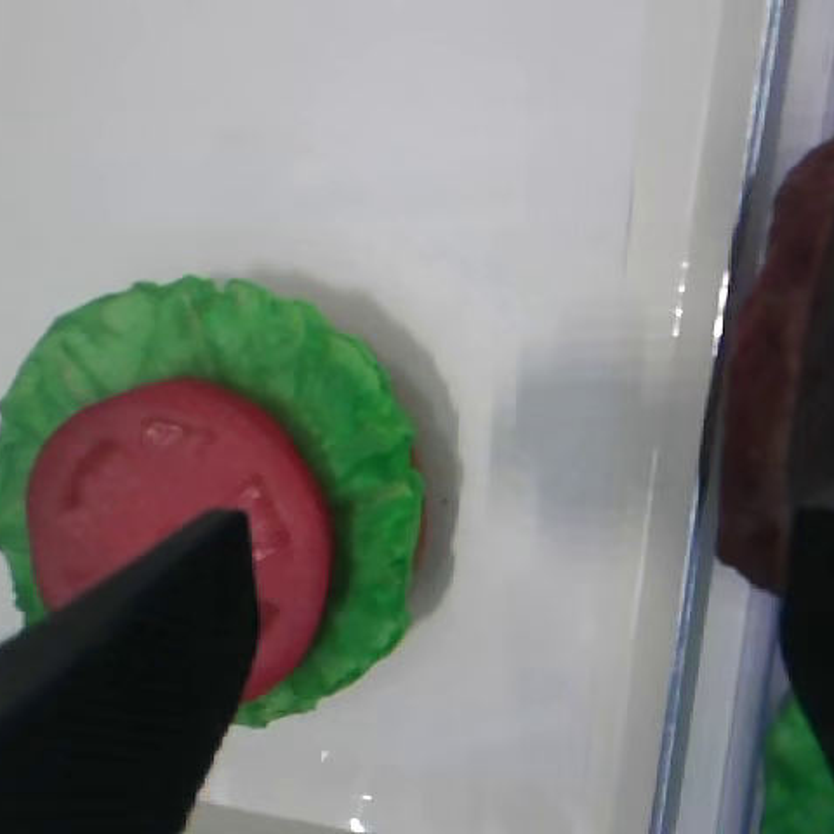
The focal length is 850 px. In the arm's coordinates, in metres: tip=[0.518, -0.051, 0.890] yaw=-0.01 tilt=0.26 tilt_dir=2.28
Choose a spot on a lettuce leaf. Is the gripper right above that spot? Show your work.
Lettuce leaf: pixel (266, 346)
Where the gripper would land: (583, 418)
Error right in the picture ≈ -0.077 m
Error up in the picture ≈ 0.019 m
Picture right, in the arm's axes = (cos(yaw), sin(yaw)) = (cos(-0.01), sin(-0.01)) = (1.000, -0.010)
Picture up, in the arm's axes = (-sin(yaw), cos(yaw)) = (0.010, 1.000)
Move = error right · picture right + error up · picture up = -0.077 · (1.000, -0.010) + 0.019 · (0.010, 1.000) = (-0.077, 0.020) m
Target = tip + move = (0.518, -0.051) + (-0.077, 0.020) = (0.441, -0.031) m
Distance to move = √((-0.077)² + 0.020²) = 0.080 m
Lined up (within 0.02 m)? 0.080 ≥ 0.02, so no
